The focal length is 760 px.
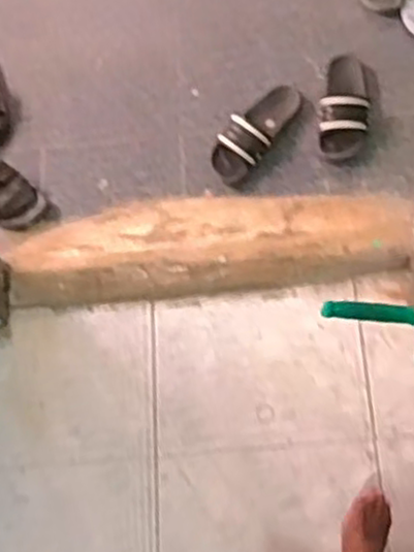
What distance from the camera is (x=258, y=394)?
1410 mm

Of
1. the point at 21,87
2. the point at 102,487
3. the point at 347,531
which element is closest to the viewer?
the point at 347,531

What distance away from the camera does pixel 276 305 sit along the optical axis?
4.826 ft

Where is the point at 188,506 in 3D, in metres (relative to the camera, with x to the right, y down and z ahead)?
(-0.032, 0.412, 1.365)

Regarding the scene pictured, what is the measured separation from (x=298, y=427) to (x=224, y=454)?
0.473 ft

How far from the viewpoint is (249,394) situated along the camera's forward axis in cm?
141.4

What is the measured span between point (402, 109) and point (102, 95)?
673 millimetres

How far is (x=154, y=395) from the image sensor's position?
1.443 m

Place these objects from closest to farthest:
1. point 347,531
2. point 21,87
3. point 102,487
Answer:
point 347,531 → point 102,487 → point 21,87

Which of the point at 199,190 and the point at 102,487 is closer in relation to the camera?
the point at 102,487

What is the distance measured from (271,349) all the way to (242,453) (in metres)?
0.203

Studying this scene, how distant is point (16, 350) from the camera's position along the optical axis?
150.6 centimetres

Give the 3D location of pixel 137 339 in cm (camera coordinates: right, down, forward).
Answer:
(-13.3, 12.4, 147.9)

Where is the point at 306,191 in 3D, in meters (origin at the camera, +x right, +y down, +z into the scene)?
(0.209, -0.178, 1.583)

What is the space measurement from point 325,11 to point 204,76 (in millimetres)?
313

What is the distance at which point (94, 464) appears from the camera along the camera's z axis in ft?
4.618

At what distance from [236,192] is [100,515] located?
67.6cm

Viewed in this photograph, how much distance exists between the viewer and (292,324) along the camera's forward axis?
57.58 inches

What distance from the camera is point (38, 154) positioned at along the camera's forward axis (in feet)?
5.446

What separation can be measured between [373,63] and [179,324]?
2.453ft

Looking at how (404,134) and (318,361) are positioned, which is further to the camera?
(404,134)

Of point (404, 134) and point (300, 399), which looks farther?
point (404, 134)

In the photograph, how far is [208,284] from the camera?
59.11 inches
